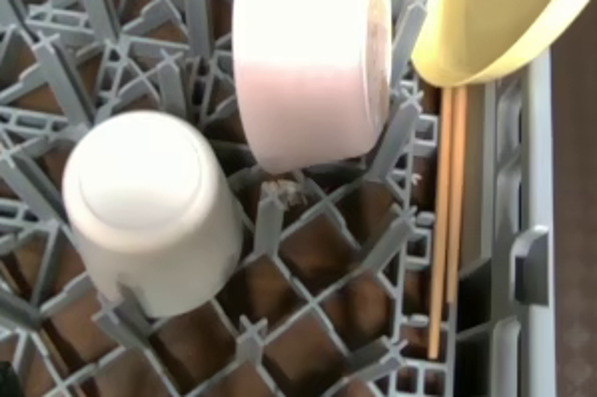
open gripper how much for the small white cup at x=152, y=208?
2.3 in

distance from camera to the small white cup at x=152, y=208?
9.0 in

